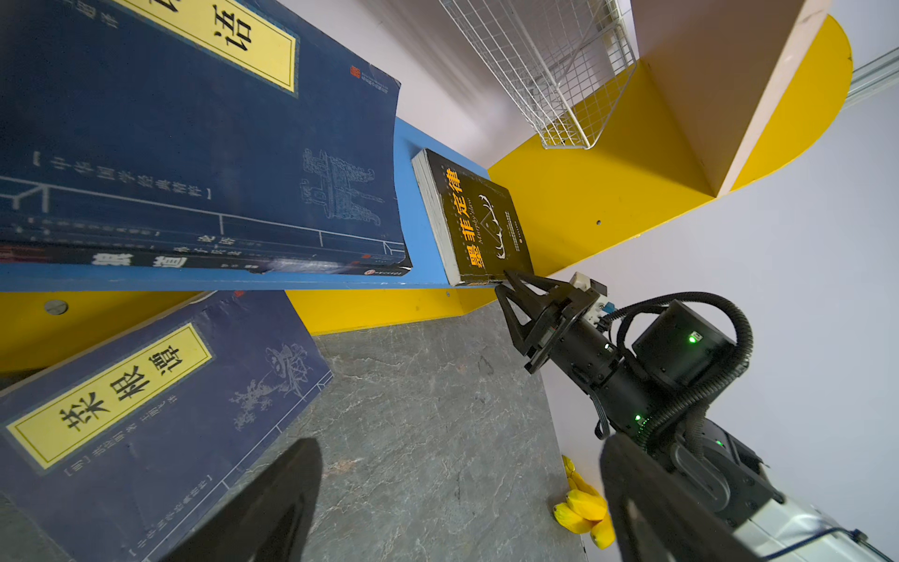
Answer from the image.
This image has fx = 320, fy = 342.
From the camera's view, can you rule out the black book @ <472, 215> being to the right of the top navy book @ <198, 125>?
no
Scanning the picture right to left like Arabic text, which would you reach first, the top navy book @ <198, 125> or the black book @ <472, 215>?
the black book
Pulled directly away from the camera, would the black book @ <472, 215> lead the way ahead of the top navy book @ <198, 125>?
yes
